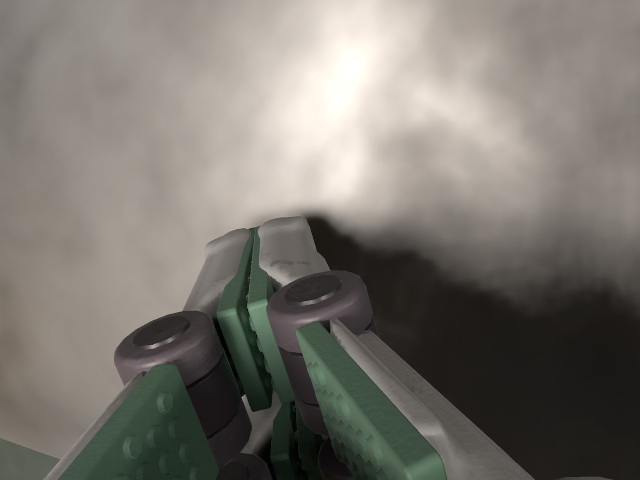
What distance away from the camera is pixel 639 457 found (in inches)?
5.08

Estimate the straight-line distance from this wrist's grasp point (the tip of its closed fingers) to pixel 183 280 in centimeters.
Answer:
4.6

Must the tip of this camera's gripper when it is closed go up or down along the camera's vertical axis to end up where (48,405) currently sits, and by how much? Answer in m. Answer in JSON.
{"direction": "down", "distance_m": 0.030}

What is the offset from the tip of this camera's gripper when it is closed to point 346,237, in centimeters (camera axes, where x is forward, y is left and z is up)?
(1.4, -1.5, 2.5)

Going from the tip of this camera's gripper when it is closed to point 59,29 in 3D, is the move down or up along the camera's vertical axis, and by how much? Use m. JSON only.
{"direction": "up", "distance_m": 0.083}

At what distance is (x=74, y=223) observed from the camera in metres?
0.17

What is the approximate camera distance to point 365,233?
13.9cm

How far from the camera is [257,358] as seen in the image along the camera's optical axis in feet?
0.31

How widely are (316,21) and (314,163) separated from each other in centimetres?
3.4

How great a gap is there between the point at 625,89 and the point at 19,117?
0.16m

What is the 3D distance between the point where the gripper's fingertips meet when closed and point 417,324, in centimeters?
3.5

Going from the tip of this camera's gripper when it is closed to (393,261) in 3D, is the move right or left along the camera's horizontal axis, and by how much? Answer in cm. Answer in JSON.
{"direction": "right", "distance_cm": 2.6}

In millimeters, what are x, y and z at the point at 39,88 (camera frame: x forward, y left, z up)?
(161, 81, 44)

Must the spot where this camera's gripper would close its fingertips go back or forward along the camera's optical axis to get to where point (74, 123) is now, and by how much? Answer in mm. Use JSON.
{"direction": "forward", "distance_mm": 33}

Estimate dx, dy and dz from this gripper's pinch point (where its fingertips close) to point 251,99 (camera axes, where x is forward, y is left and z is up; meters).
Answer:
(0.016, 0.010, 0.060)

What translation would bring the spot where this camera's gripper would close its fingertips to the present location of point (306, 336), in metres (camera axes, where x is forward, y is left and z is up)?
(-0.052, -0.006, 0.011)

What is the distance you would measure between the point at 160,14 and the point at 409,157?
0.07 meters

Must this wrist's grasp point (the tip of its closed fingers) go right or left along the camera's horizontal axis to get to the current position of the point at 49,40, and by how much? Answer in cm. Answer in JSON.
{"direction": "left", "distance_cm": 6.8}

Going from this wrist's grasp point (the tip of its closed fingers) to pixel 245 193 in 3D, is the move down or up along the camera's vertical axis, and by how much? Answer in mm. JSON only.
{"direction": "up", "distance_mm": 37}

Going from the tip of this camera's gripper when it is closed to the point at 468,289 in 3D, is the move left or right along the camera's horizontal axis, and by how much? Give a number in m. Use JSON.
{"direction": "right", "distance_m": 0.043}
